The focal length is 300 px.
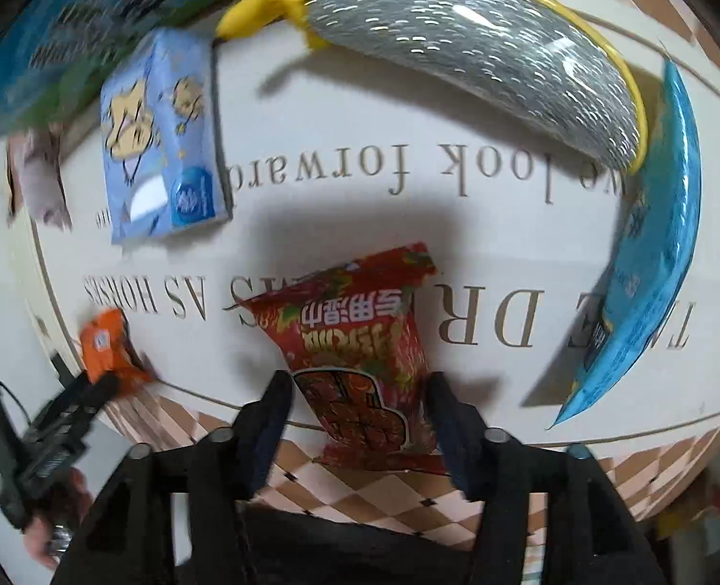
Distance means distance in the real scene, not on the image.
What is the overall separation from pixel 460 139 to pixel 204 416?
27.7 cm

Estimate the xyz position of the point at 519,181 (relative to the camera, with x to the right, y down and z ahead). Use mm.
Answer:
(60, -42, 94)

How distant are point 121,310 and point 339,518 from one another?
11.71 inches

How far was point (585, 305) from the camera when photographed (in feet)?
0.339

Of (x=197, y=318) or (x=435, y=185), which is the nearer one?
(x=435, y=185)

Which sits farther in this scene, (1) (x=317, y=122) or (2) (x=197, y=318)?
(2) (x=197, y=318)

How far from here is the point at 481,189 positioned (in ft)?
0.328

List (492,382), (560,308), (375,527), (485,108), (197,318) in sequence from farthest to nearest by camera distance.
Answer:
(375,527) → (197,318) → (492,382) → (560,308) → (485,108)

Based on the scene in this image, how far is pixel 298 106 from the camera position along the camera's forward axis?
0.339ft

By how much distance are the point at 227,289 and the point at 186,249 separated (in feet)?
0.120

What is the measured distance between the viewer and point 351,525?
0.243 metres

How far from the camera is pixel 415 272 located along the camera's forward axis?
0.377 ft

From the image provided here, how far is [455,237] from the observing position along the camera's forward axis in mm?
110

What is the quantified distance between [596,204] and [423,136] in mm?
75

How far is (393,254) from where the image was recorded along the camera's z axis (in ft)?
0.389

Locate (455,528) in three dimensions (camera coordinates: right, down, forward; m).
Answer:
(0.092, 0.224, 0.205)

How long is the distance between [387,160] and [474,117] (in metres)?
0.038

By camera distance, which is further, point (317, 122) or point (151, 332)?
point (151, 332)

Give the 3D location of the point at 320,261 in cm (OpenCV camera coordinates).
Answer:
(-1.7, -1.4, 13.0)

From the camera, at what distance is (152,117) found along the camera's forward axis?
0.093 metres

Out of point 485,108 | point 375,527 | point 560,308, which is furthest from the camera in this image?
point 375,527

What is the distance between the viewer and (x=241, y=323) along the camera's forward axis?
0.524ft
